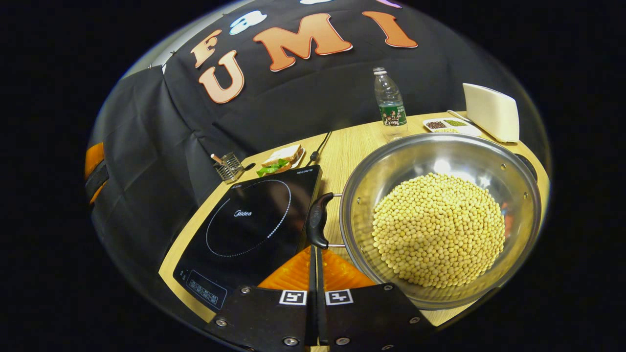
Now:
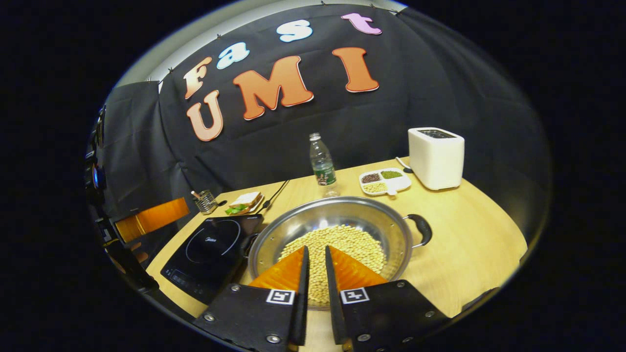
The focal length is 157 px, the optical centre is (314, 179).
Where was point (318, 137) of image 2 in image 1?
[383, 71]
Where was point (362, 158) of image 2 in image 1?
[412, 109]
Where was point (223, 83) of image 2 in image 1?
[240, 44]
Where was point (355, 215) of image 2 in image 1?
[453, 159]
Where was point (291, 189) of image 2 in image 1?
[339, 139]
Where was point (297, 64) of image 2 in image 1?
[327, 20]
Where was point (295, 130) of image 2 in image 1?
[335, 78]
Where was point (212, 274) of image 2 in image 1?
[253, 272]
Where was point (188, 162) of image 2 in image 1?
[204, 131]
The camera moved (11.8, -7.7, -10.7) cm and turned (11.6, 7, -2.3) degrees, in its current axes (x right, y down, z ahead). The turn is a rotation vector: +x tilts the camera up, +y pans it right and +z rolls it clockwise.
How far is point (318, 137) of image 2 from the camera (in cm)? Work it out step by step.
Match in image 1: (383, 71)
Lens distortion: too large to triangulate
Depth ≈ 41.6 cm
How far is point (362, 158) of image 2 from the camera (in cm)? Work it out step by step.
Match in image 1: (412, 109)
Lens distortion: too large to triangulate
Depth ≈ 72.1 cm
